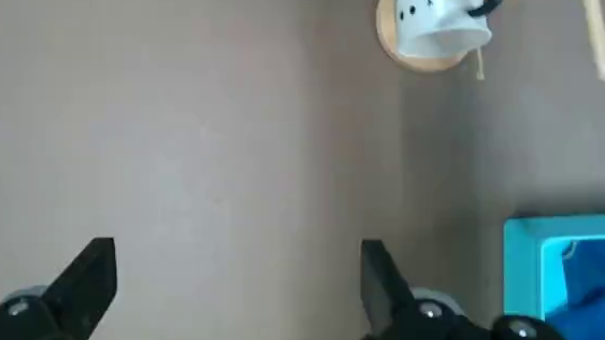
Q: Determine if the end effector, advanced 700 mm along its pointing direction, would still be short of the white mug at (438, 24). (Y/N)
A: N
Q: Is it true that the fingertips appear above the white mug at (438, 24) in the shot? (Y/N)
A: N.
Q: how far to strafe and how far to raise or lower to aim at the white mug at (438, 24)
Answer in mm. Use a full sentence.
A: Aiming the tool tip at the white mug at (438, 24) without moving forward requires 175 mm right and 102 mm up.
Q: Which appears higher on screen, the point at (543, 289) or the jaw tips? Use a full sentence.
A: In the photo, the jaw tips appear higher than the point at (543, 289).
